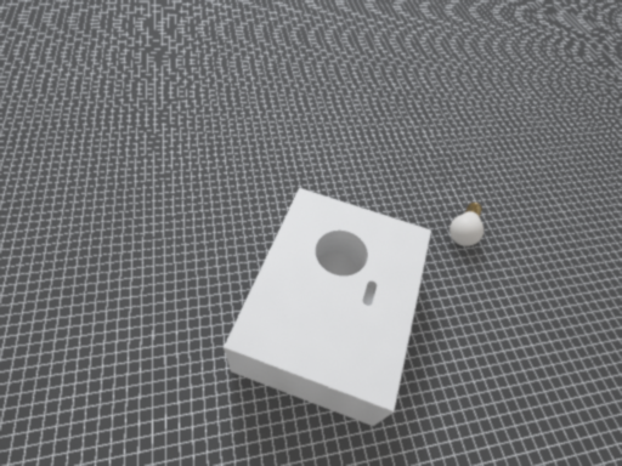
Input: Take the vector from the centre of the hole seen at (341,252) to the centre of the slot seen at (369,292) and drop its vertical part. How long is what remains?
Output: 3.8 cm
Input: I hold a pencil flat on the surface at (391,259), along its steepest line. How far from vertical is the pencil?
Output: 90°
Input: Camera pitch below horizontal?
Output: 56°
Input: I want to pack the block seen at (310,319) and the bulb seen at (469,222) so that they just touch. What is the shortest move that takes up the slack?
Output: 4.9 cm
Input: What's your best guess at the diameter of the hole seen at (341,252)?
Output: 4.0 cm
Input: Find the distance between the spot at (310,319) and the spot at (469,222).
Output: 18.6 cm
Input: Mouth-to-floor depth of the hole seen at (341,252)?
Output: 3.5 cm
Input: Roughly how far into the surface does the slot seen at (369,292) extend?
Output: 0.9 cm
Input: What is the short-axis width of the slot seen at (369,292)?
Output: 0.7 cm
